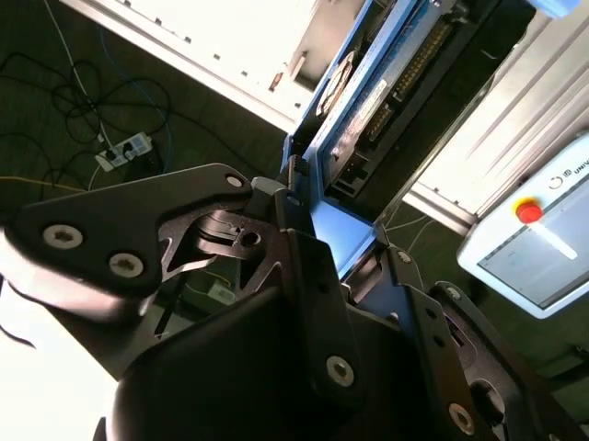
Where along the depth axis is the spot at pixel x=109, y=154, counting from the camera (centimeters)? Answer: 140.7
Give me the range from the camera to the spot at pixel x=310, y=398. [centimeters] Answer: 6.1
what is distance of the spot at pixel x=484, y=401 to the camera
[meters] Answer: 0.100
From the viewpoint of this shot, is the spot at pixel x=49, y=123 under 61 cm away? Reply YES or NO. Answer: NO.
